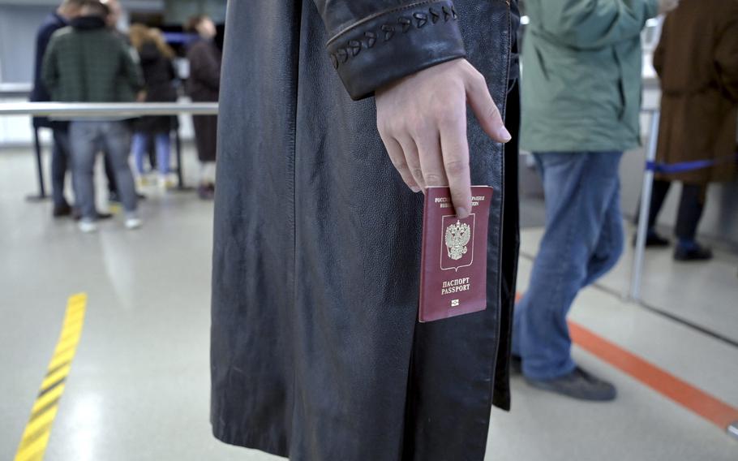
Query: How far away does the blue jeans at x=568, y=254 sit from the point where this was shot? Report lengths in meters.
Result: 2.73 m
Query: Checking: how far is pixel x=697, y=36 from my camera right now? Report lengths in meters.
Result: 4.23 m
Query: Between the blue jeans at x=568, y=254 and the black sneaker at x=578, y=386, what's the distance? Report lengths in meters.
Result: 0.50 m
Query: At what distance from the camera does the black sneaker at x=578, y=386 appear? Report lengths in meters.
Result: 2.89 m
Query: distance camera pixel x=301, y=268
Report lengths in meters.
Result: 1.69 m
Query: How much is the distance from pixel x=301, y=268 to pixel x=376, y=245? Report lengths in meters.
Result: 0.17 m
